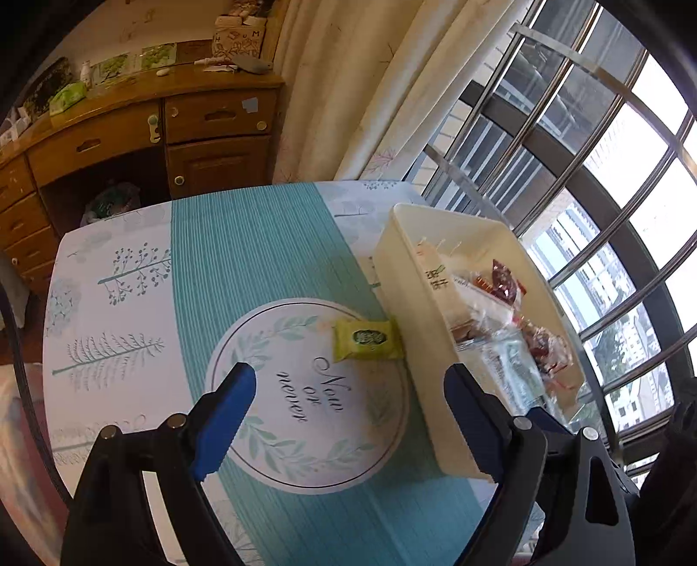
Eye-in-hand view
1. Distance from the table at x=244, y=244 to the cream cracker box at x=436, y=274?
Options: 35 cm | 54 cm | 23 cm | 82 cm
23 cm
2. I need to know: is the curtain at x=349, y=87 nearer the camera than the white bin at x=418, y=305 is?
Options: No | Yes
No
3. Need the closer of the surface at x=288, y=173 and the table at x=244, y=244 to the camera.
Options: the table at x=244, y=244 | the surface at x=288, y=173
the table at x=244, y=244
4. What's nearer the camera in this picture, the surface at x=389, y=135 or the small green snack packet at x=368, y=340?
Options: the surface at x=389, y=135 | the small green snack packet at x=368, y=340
the small green snack packet at x=368, y=340
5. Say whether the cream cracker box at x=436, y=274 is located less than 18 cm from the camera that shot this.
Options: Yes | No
No
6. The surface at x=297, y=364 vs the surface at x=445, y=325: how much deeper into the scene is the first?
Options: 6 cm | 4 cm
4 cm
